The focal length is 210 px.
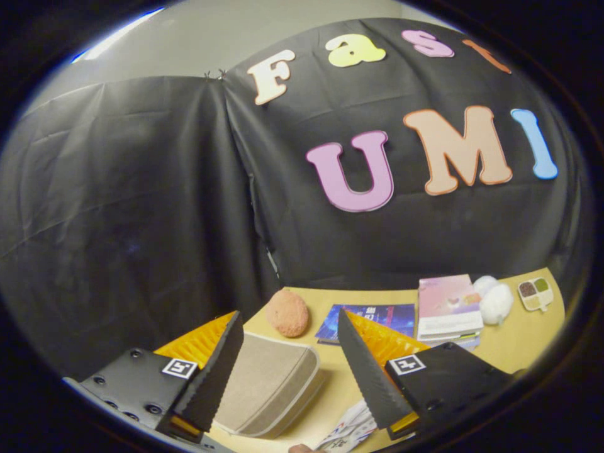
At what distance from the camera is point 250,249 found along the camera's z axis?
0.895 meters

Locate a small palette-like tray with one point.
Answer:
[536, 294]

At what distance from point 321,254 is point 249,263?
323 mm

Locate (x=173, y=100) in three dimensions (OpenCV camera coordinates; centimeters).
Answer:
(-56.5, -66.3, 61.6)

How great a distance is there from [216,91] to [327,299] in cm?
121.3

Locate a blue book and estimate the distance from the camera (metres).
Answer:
[392,318], 0.465 metres

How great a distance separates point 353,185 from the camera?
28.05 inches

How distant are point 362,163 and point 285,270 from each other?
2.158 ft

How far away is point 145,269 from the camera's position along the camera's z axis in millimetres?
533

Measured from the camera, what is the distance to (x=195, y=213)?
0.729 metres

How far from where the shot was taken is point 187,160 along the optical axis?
70.0 centimetres

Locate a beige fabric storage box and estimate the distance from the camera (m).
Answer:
[268, 384], 0.233 m

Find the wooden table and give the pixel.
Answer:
(516, 345)

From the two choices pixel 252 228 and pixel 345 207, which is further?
pixel 252 228

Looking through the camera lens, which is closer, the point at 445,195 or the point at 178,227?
the point at 445,195

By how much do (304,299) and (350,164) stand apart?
58.4 cm

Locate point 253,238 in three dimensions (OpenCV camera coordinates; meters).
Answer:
(-0.219, 0.060, 0.920)

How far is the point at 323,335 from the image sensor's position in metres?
0.471

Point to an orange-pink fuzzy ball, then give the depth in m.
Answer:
(287, 313), 0.546 m

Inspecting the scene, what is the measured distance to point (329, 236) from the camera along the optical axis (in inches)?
32.84

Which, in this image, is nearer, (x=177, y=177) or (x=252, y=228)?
(x=177, y=177)

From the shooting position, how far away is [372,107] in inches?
22.18
